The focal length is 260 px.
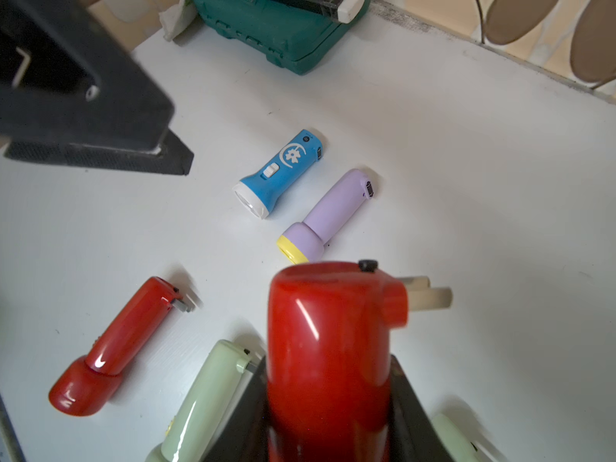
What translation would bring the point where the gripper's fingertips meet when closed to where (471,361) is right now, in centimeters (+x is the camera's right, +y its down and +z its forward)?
(14.2, 6.3, 13.4)

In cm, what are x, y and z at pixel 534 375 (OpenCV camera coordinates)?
(20.1, 12.0, 21.6)

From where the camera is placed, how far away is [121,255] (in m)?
0.343

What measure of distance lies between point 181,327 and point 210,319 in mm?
32

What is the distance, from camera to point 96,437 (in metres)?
0.274

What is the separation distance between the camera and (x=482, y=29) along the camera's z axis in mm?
366

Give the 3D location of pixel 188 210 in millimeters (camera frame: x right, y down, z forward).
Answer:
(-152, -25, 348)

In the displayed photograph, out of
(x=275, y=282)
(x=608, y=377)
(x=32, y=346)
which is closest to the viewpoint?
(x=275, y=282)

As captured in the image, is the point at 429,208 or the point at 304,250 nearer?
the point at 304,250

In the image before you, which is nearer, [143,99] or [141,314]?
[143,99]

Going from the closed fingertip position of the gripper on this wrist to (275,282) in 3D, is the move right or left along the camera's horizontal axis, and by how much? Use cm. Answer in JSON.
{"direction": "left", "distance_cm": 1.7}

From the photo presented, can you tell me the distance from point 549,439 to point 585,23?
431 millimetres

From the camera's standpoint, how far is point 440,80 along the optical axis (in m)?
0.349

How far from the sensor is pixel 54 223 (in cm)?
38.2

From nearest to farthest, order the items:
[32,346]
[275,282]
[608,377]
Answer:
1. [275,282]
2. [608,377]
3. [32,346]

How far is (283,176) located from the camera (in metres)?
0.307

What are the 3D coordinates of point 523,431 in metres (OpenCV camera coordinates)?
(0.181, 0.157, 0.205)

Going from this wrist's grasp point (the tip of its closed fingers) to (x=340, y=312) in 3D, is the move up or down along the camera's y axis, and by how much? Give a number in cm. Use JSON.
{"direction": "up", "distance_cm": 3.0}

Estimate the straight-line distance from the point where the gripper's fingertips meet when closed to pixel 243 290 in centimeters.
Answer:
21.5

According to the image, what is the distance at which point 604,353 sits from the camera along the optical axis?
211 millimetres

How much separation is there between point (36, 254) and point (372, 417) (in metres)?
0.477

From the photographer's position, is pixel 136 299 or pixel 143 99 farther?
pixel 136 299

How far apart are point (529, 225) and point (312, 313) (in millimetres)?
307

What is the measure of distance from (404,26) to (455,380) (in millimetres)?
466

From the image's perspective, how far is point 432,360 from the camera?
236mm

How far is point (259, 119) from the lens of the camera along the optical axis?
381 millimetres

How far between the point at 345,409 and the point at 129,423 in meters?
0.306
